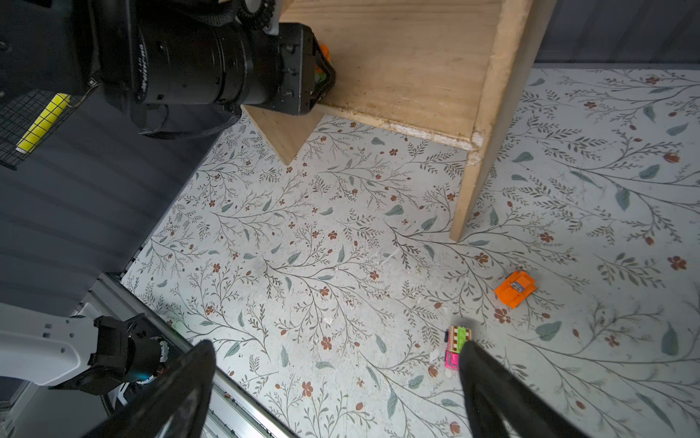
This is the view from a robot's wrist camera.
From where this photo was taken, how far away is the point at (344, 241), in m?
About 0.446m.

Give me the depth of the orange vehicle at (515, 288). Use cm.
About 31.6cm.

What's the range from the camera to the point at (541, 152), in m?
About 0.406m.

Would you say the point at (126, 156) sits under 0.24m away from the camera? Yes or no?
No.

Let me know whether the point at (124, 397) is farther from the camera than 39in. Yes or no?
No.

